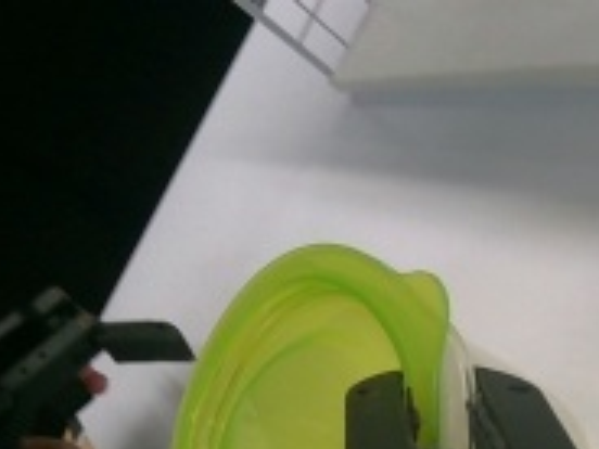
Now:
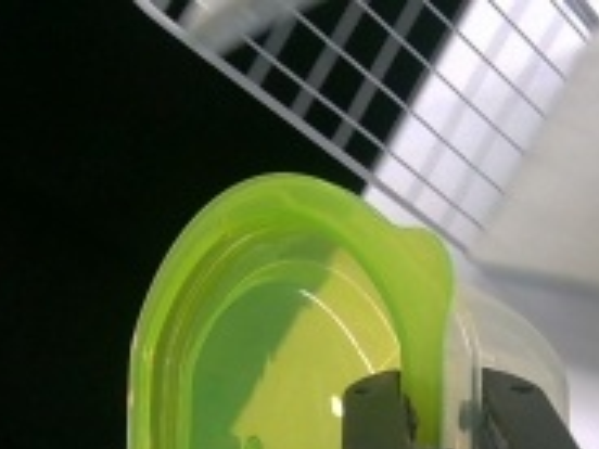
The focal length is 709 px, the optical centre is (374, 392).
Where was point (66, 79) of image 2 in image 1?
out of view
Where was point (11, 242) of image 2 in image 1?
out of view
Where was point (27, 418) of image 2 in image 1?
out of view
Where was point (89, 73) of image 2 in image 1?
out of view
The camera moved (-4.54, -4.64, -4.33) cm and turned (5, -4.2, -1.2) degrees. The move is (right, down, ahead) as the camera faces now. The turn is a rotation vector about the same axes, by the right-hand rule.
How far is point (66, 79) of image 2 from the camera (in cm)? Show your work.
In image 1: out of view, so can't triangulate
Depth: about 102.9 cm
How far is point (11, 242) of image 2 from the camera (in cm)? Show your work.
In image 1: out of view, so can't triangulate
Depth: about 106.7 cm
